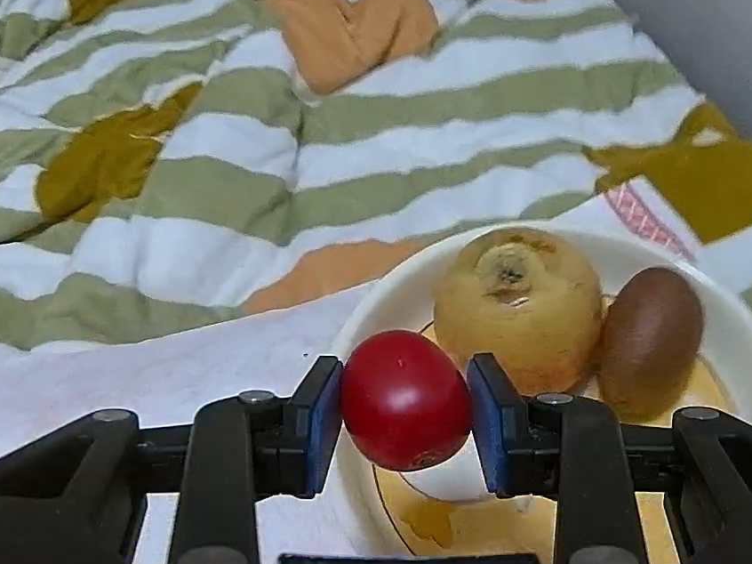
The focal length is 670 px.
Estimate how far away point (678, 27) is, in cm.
99.5
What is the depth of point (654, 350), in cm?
25.2
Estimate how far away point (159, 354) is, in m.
0.315
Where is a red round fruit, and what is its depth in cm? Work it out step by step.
Location: (405, 402)
Edges: (368, 338), (437, 463)
Span in the image = √((437 - 368)² + (463 - 338)²) = 143 px
Physical span ≈ 3.2 cm
Depth = focal length × physical span / span in the image = 670 × 3.2 / 143 = 15.0 cm
